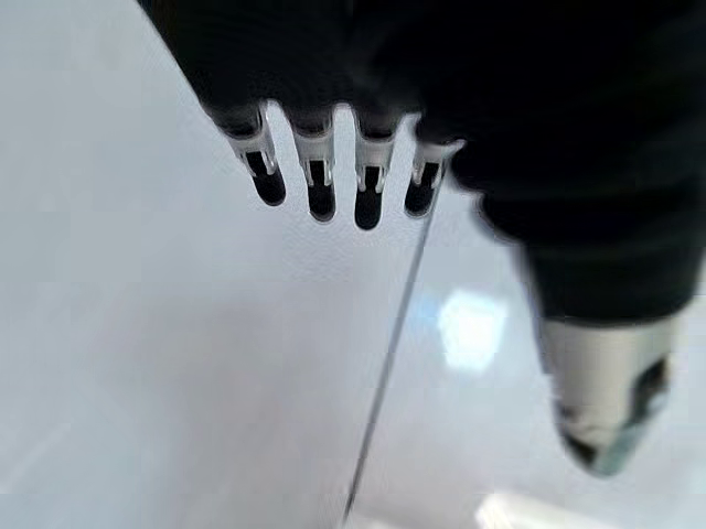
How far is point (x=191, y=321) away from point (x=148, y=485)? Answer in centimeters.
I get 21.3 centimeters.
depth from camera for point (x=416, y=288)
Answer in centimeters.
49.9 centimeters or so.
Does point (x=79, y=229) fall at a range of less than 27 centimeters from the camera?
No.
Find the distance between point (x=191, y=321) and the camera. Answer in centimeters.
Roughly 48.3 centimeters.
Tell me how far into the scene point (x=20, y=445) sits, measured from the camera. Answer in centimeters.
It's 44.6 centimeters away.
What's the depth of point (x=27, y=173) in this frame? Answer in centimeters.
50.8 centimeters or so.
